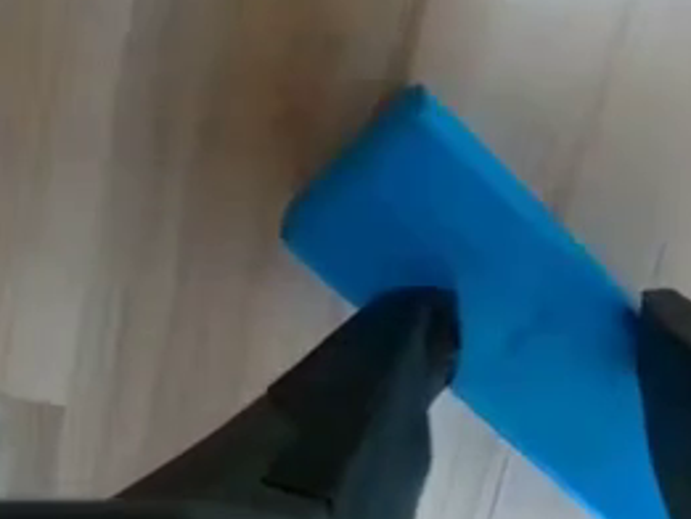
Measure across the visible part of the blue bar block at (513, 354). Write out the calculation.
Real size ~ 2.2 cm
Edges: (466, 404), (600, 265)
Size in the image = sqrt((600 - 466)**2 + (404 - 265)**2) = 193 px
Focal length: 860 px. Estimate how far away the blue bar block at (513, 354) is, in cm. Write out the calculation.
Distance from the camera = focal length * real size / size in the image = 860 * 2.2 / 193 = 9.8 cm
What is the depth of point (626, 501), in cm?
10.5
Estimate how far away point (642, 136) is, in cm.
10.5
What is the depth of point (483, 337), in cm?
9.8
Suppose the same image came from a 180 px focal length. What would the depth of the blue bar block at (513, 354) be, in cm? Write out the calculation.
Distance from the camera = focal length * real size / size in the image = 180 * 2.2 / 193 = 2.1 cm
